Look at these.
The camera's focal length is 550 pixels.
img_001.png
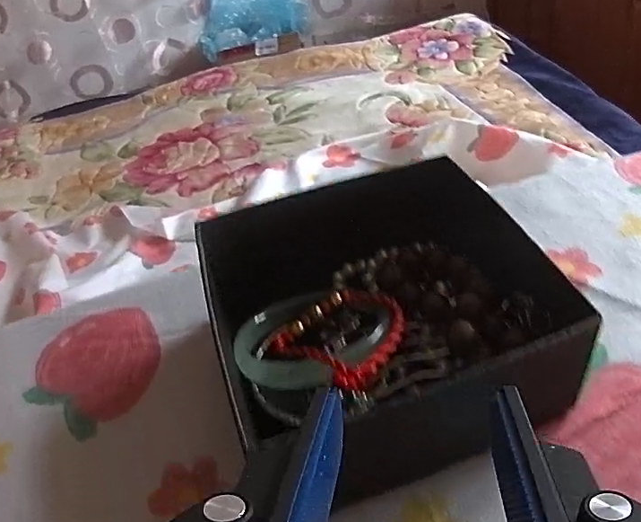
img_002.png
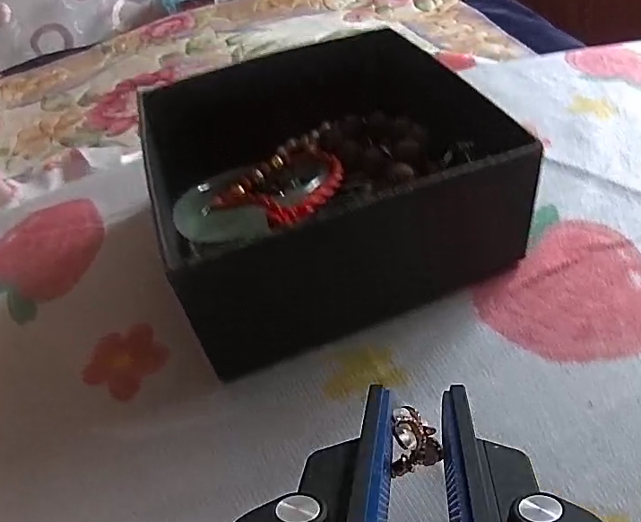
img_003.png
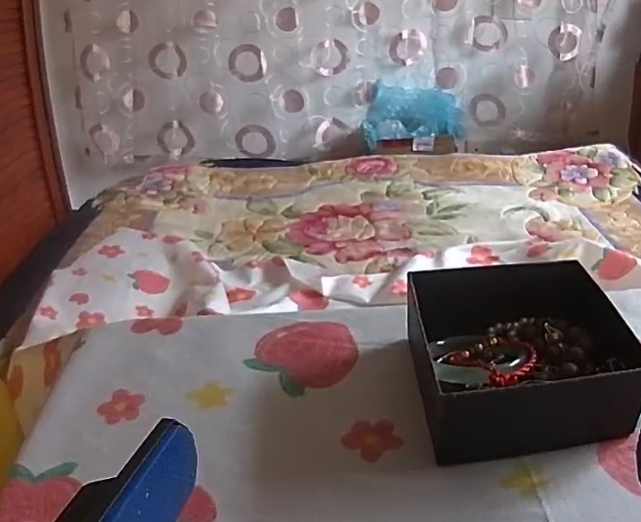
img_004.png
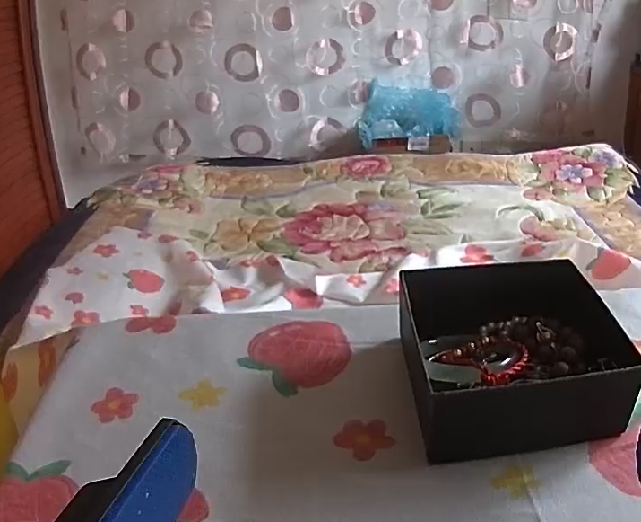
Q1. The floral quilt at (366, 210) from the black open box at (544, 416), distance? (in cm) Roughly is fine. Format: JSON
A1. {"value_cm": 103}

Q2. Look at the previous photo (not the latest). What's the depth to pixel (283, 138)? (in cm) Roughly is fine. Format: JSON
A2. {"value_cm": 219}

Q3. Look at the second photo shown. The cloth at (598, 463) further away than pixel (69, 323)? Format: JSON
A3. {"value": false}

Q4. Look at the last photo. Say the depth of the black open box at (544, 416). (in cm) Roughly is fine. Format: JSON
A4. {"value_cm": 28}

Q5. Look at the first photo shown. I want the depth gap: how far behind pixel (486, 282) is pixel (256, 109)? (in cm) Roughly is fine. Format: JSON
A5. {"value_cm": 93}

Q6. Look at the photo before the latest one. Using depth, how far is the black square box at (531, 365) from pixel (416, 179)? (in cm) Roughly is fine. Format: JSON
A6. {"value_cm": 112}

